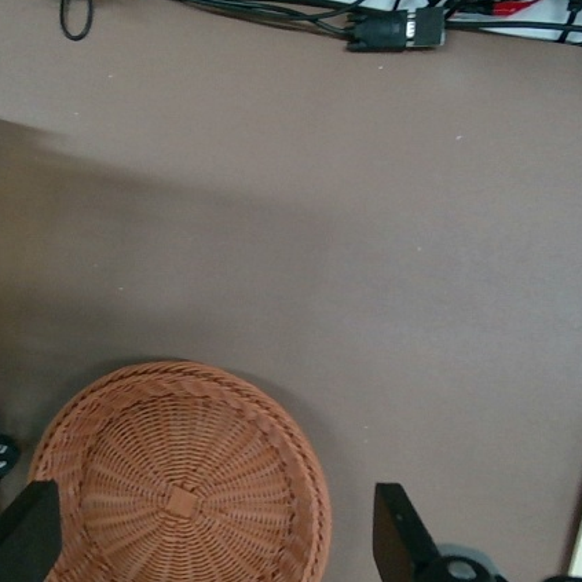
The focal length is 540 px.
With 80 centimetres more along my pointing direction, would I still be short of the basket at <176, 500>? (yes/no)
no

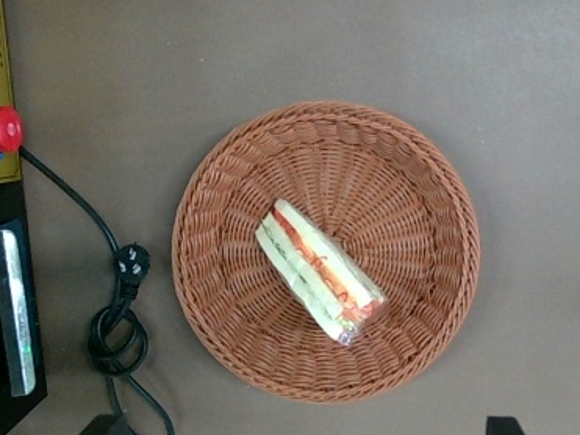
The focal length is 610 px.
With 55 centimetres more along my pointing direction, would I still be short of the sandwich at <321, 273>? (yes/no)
no

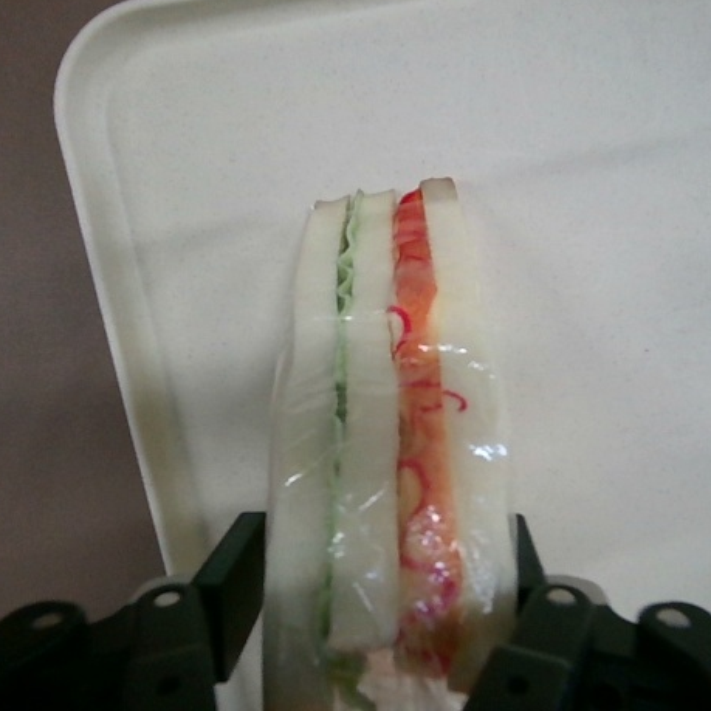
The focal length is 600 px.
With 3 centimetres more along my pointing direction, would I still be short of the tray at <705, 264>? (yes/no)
yes

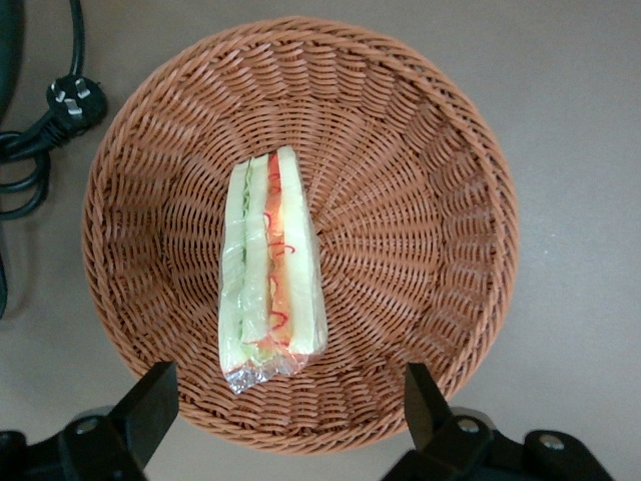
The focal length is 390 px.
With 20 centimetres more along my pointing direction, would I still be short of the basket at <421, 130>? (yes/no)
no

